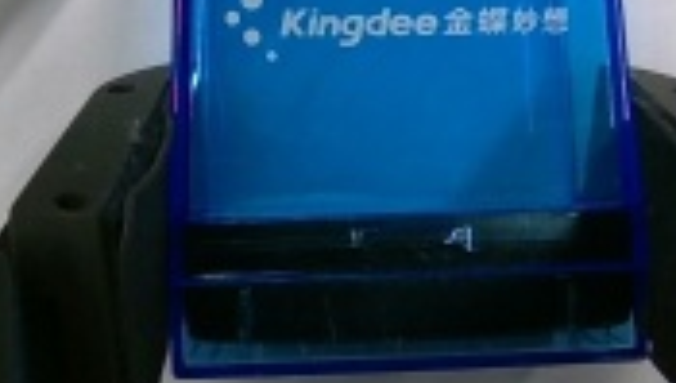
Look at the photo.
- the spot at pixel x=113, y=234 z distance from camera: 2.7 in
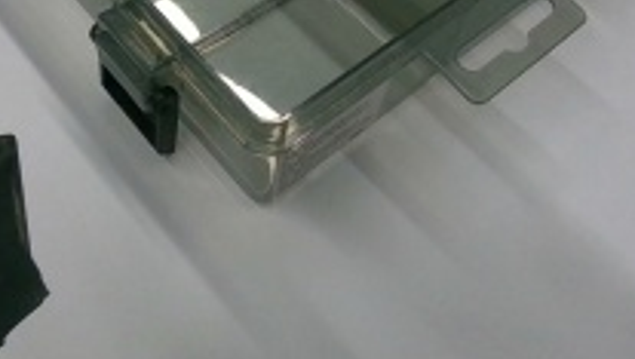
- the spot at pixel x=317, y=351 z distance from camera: 5.9 in
